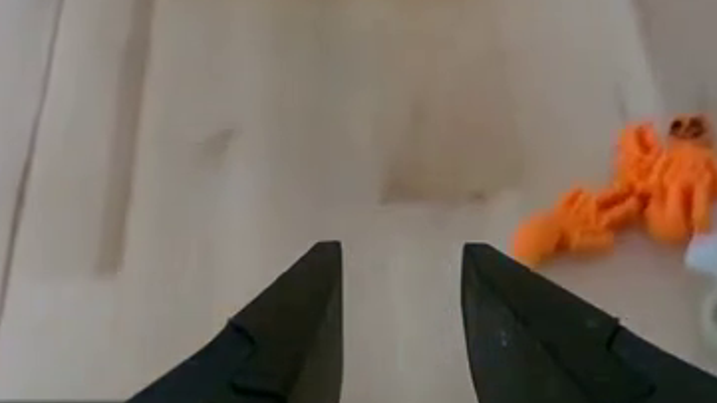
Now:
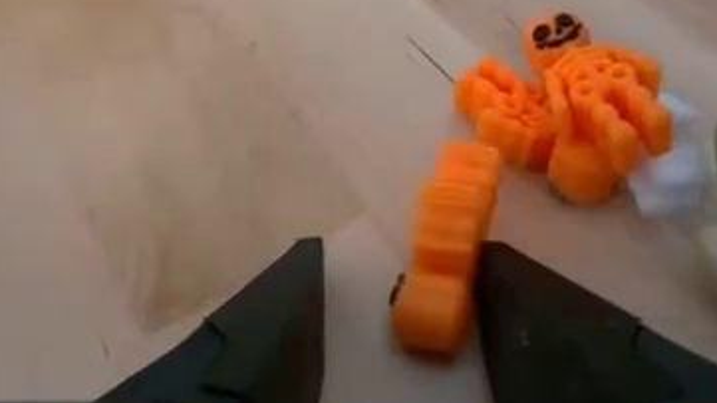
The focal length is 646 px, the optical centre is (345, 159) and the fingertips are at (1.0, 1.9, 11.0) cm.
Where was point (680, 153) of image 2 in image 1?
[715, 242]
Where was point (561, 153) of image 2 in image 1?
[649, 207]
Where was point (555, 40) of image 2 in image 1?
[682, 135]
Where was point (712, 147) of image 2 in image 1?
out of view
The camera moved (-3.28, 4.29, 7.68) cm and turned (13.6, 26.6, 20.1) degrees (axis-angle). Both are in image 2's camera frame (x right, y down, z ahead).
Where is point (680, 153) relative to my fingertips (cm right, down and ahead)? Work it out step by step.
Match in image 1: (715, 242)
Lens distortion: small
Corrected for the turn = (715, 242) rotated by (-13.6, -26.6, -20.1) degrees = (422, 309)
Shift in x = 422 - 680 = -258 px
Pixels from centre = 422 - 345 = 77 px
Depth = (focal length * move right - pixels from centre * move ahead) / shift = (646 * (-3.28) - 77 * 7.68) / (-258) = (-2118.88 - 591.36) / (-258) = -2710.24 / (-258) = 10.5 cm
Right of the camera = (x - centre x) * depth / focal length = (680 - 345) * 10.5 / 646 = 5.4 cm
Down from the camera = (y - centre y) * depth / focal length = (153 - 159) * 10.5 / 646 = -0.1 cm
Offset = (right, down, depth) - fingertips = (5.4, -0.1, 10.5) - (1.0, 1.9, 11.0) = (4.4, -2.0, -0.5) cm
If I closed now, would that point be between the fingertips? no
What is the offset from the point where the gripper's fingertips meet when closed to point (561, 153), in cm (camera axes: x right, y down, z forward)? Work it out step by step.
Match in image 1: (649, 207)
Lens distortion: small
Corrected for the turn = (649, 207) rotated by (-13.6, -26.6, -20.1) degrees = (362, 302)
Shift in x = 362 - 561 = -199 px
Pixels from centre = 362 - 345 = 17 px
Depth = (focal length * move right - pixels from centre * move ahead) / shift = (646 * (-3.28) - 17 * 7.68) / (-199) = (-2118.88 - 130.56) / (-199) = -2249.44 / (-199) = 11.3 cm
Right of the camera = (x - centre x) * depth / focal length = (561 - 345) * 11.3 / 646 = 3.8 cm
Down from the camera = (y - centre y) * depth / focal length = (153 - 159) * 11.3 / 646 = -0.1 cm
Offset = (right, down, depth) - fingertips = (3.8, -0.1, 11.3) - (1.0, 1.9, 11.0) = (2.8, -2.0, 0.3) cm
If I closed now, would that point be between the fingertips? maybe
